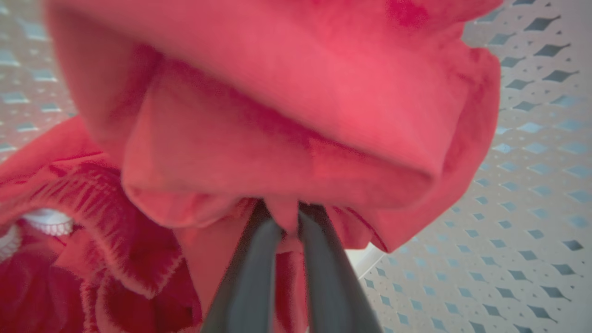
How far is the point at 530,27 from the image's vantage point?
0.088 meters

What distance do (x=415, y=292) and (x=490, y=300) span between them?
0.128ft

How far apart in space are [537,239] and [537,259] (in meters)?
0.010

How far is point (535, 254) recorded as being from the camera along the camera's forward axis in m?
0.113

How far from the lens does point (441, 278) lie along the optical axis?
13.9 cm

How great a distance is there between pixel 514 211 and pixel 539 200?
0.045ft

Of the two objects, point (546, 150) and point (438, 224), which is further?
point (438, 224)

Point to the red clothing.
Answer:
[277,93]

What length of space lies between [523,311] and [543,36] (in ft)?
0.421

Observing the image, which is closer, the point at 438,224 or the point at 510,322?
the point at 510,322

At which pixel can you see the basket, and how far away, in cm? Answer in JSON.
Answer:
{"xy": [531, 162], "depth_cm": 11.6}

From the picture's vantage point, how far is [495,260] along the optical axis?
0.126 m

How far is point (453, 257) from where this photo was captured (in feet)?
0.468

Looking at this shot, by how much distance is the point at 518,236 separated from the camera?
0.402ft

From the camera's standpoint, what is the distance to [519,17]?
0.292 ft

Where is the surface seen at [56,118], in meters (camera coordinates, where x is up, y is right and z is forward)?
(0.020, -0.116, 0.103)

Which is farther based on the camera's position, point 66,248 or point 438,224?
point 438,224

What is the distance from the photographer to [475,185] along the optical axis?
147mm

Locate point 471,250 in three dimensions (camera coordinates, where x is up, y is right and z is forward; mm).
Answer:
(-57, 110, 138)
